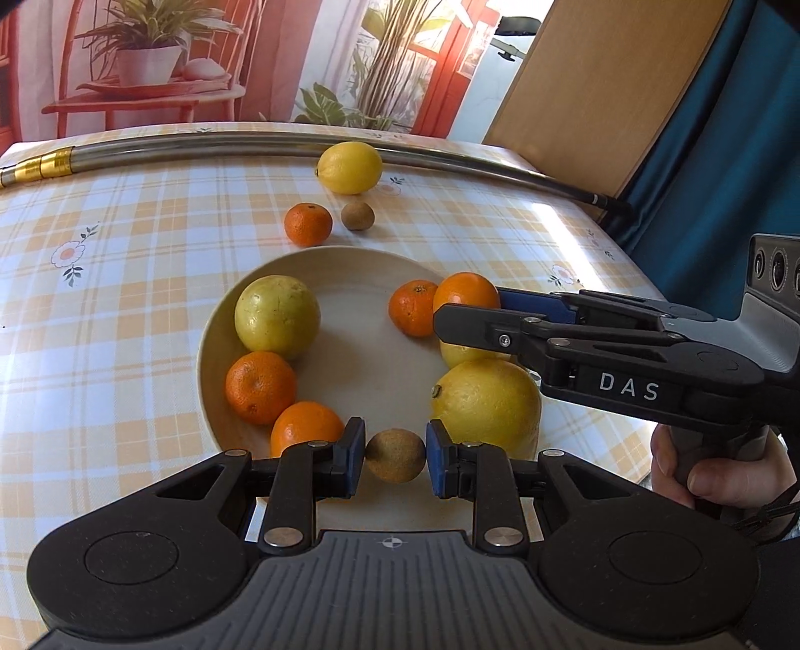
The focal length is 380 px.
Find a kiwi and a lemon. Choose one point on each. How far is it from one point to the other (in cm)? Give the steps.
Kiwi: pixel (394, 454), depth ≈ 13.4 cm
Lemon: pixel (350, 167), depth ≈ 31.5 cm
Difference in the image plane ≈ 20.3 cm
Depth difference = 31.5 - 13.4 = 18.1 cm
Straight-line distance = sqrt(difference in the image plane^2 + depth difference^2) = sqrt(20.3^2 + 18.1^2) = 27.2 cm
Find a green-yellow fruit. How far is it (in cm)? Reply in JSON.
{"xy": [276, 316], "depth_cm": 17.6}
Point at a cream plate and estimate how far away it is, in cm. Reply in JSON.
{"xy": [210, 360], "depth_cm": 16.9}
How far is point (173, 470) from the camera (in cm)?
15.2
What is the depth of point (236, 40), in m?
0.498
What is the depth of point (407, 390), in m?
0.224
